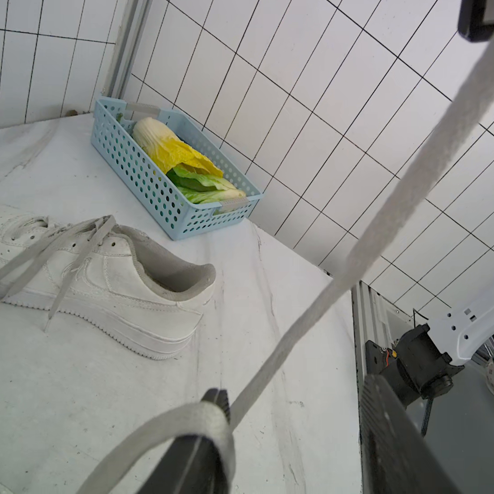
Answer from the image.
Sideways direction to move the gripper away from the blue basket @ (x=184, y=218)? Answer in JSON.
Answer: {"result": "right"}
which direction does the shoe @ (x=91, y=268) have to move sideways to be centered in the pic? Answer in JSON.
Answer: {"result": "right"}
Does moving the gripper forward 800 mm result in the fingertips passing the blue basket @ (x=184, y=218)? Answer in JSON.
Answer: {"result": true}
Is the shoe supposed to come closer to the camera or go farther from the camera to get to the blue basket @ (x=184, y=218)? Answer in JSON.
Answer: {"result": "farther"}
